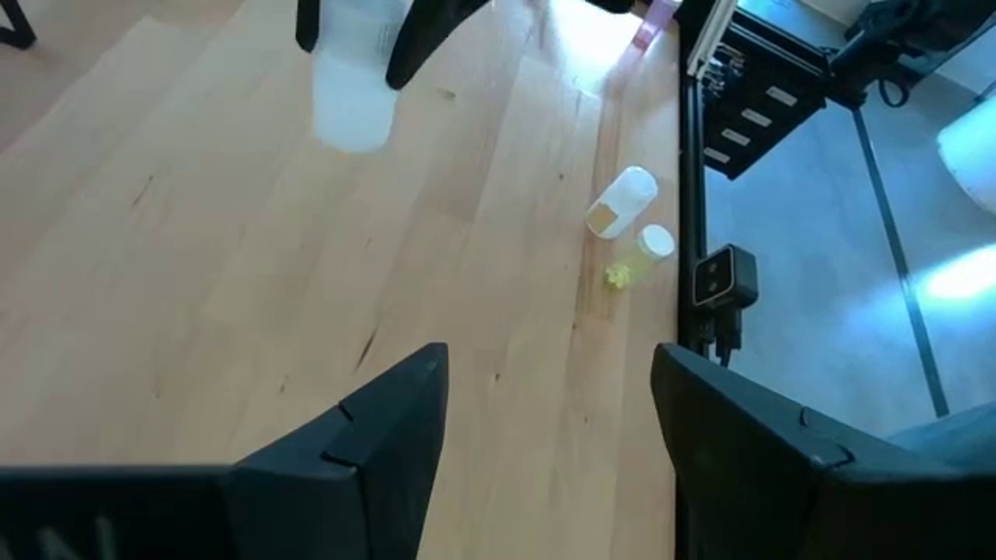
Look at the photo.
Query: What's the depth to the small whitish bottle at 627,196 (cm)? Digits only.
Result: 39.2
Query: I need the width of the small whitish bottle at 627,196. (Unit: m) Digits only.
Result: 0.032
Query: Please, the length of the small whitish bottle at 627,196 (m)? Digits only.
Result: 0.066
